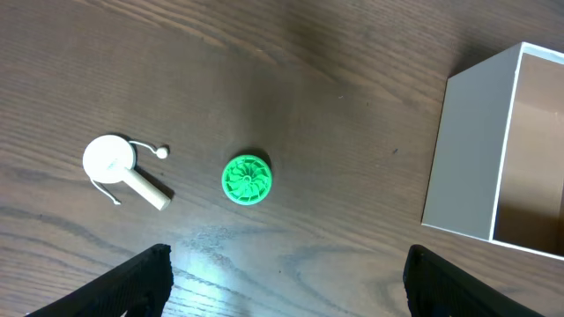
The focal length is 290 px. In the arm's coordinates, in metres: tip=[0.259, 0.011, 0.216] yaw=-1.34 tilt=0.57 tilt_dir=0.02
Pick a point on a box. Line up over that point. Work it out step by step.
Box: pixel (494, 202)
Where the gripper would land: (254, 208)
Gap right in the picture ≈ 0.202 m
Gap up in the picture ≈ 0.013 m
Picture right, in the arm's axes = (cos(yaw), sin(yaw)) = (cos(-1.34), sin(-1.34)) = (0.229, -0.973)
Picture up, in the arm's axes = (-sin(yaw), cos(yaw)) = (0.973, 0.229)
Move = gap right × picture right + gap up × picture up = 0.202 × (0.229, -0.973) + 0.013 × (0.973, 0.229) = (0.059, -0.194) m
New position = tip + move = (0.259, 0.011) + (0.059, -0.194) = (0.318, -0.183) m
Length of the move = √(0.059² + (-0.194)²) = 0.203 m
Already lined up (within 0.02 m)? 0.203 ≥ 0.02, so no
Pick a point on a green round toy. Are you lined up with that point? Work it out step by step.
Green round toy: pixel (248, 174)
Where the gripper would land: (254, 208)
Gap right in the picture ≈ -0.009 m
Gap up in the picture ≈ 0.036 m
Picture right, in the arm's axes = (cos(yaw), sin(yaw)) = (cos(-1.34), sin(-1.34)) = (0.229, -0.973)
Picture up, in the arm's axes = (-sin(yaw), cos(yaw)) = (0.973, 0.229)
Move = gap right × picture right + gap up × picture up = -0.009 × (0.229, -0.973) + 0.036 × (0.973, 0.229) = (0.033, 0.017) m
New position = tip + move = (0.259, 0.011) + (0.033, 0.017) = (0.292, 0.028) m
Length of the move = √(0.033² + 0.017²) = 0.037 m
Lined up (within 0.02 m)? 0.037 ≥ 0.02, so no
